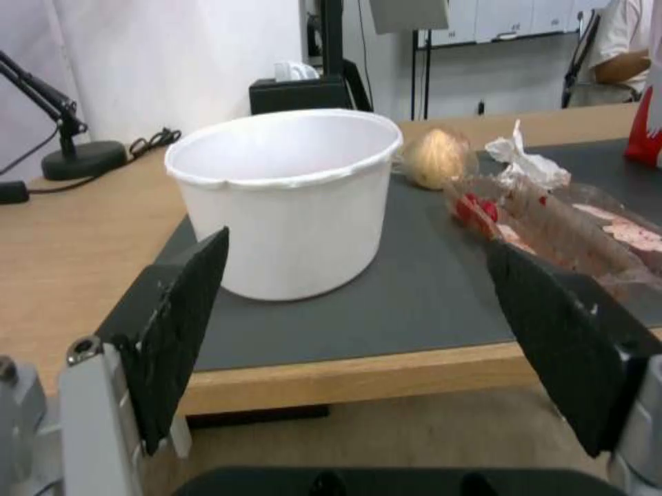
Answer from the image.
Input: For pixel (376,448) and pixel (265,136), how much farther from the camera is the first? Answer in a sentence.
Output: It's 642 millimeters deeper.
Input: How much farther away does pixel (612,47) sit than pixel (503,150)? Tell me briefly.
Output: 1194 millimeters more distance.
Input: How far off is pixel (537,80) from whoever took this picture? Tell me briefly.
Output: 2980 millimeters from the camera.
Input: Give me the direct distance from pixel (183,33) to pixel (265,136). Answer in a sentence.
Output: The distance is about 486 millimeters.
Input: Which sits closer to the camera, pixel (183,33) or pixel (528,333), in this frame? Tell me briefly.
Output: Looks like pixel (528,333).
